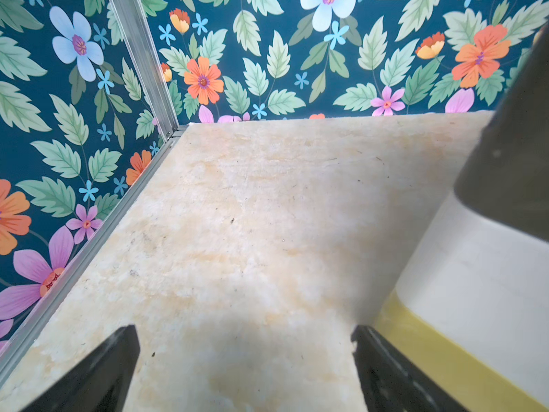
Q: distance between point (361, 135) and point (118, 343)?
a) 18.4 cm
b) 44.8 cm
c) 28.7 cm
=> b
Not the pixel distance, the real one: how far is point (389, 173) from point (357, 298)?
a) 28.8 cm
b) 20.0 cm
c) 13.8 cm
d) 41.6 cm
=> b
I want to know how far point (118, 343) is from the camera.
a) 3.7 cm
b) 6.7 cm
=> b
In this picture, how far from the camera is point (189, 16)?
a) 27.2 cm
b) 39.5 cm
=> b
